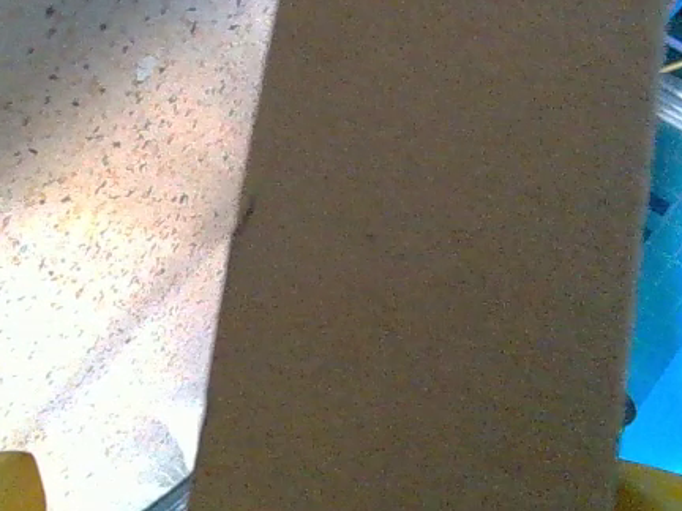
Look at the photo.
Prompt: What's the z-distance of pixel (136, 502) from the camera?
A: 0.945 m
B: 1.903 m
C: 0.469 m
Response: C

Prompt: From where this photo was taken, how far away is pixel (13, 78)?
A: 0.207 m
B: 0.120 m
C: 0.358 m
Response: B

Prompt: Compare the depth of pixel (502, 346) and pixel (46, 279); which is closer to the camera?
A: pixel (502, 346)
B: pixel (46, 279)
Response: A

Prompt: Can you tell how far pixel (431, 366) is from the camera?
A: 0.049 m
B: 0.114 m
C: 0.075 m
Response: C

